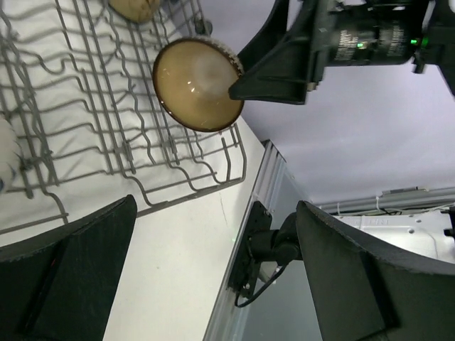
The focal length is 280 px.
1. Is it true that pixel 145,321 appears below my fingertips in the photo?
Yes
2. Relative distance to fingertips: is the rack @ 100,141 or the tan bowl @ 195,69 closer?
The tan bowl
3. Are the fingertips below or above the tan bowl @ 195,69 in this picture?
Below
